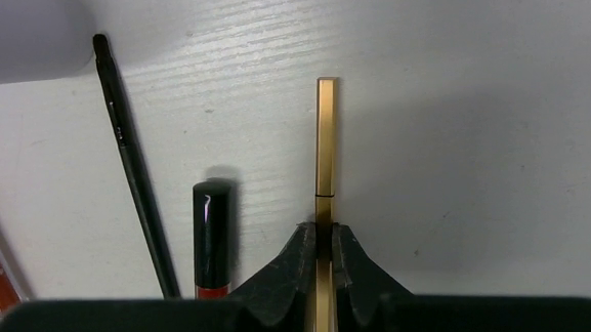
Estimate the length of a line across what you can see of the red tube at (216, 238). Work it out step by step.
True size ≈ 1.3 cm
Edge pixels: (194, 238), (230, 238)
Size in pixels = 230 - 194 = 36 px
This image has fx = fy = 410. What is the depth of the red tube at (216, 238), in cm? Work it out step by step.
Distance from the camera = focal length * true size / size in pixels = 410 * 1.3 / 36 = 14.8 cm
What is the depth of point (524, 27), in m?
0.123
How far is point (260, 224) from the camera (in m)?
0.152
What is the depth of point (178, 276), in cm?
16.2
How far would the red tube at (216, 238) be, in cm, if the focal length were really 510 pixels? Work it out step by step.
Distance from the camera = focal length * true size / size in pixels = 510 * 1.3 / 36 = 18.4 cm
